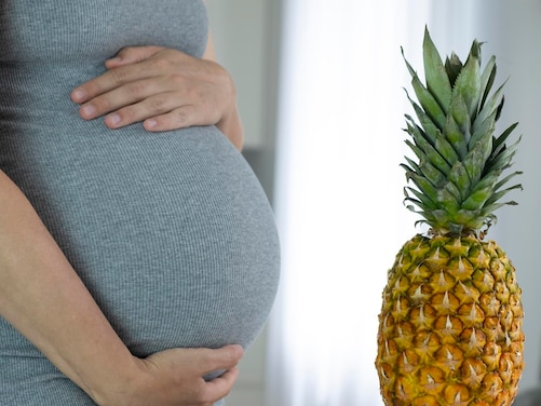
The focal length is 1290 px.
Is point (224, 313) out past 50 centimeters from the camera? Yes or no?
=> Yes.
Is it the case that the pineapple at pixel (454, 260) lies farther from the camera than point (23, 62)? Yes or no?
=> No.
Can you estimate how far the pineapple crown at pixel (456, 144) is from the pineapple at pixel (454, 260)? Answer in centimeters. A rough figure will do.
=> 9 centimeters.
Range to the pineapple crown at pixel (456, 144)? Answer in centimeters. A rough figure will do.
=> 102 centimeters.
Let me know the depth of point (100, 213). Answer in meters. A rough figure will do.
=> 1.14 meters.
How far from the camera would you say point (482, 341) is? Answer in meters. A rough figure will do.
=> 1.00 meters.
